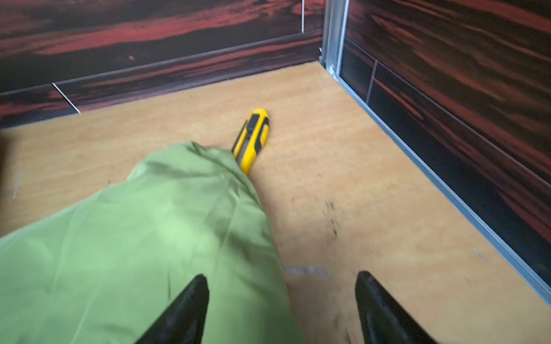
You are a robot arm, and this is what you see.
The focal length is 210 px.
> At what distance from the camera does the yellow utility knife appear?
around 265mm
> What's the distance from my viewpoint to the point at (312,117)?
around 309mm
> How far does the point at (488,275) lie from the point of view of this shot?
around 168mm
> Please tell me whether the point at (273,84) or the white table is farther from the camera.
can't see any white table
